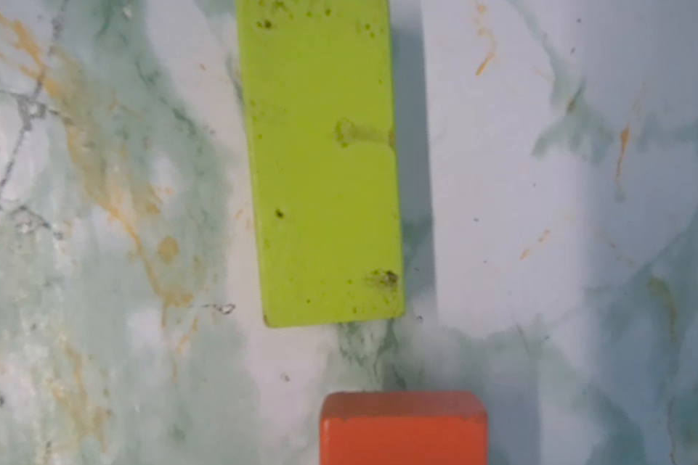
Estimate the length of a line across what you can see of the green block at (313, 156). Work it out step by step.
True span: about 2.9 cm
Endpoints: (249, 160), (396, 151)
Span in the image = sqrt((396 - 249)^2 + (160 - 151)^2) = 147 px
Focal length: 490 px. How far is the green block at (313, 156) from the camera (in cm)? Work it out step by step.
Distance from the camera = focal length * true span / span in the image = 490 * 2.9 / 147 = 9.7 cm
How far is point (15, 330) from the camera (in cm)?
10.4
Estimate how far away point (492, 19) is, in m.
0.113
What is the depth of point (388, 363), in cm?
11.7
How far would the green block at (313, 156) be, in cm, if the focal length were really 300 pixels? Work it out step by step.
Distance from the camera = focal length * true span / span in the image = 300 * 2.9 / 147 = 5.9 cm
